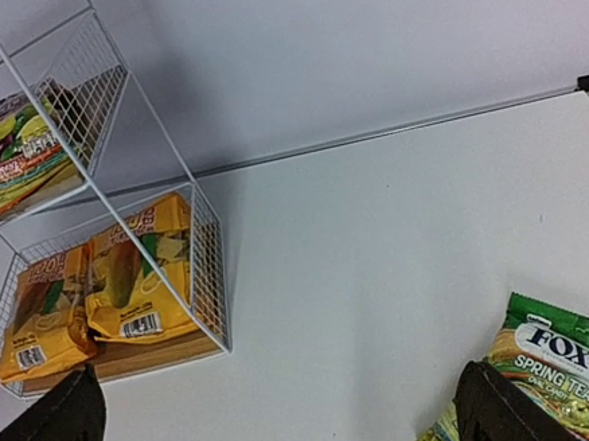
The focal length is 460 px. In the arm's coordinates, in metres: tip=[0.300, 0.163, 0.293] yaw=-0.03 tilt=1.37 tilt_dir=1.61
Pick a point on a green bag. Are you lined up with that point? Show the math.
Green bag: at (562, 369)
Spot straight below the gripper: below the image
Offset right in the image: about 0.138 m
Offset up in the image: about 0.083 m
Image right, in the arm's axes = (cos(yaw), sin(yaw)) = (cos(-0.03), sin(-0.03)) = (1.000, -0.030)
Image up, in the arm's axes = (-sin(yaw), cos(yaw)) = (0.030, 1.000)
Move = offset right * image right + offset up * image up = 0.138 * (1.000, -0.030) + 0.083 * (0.030, 1.000) = (0.140, 0.079) m
New position = tip + move = (0.300, 0.163) + (0.140, 0.079) = (0.440, 0.242) m
Length of the move = sqrt(0.140^2 + 0.079^2) = 0.161 m
Lined up (within 0.02 m)? 0.161 >= 0.02, so no
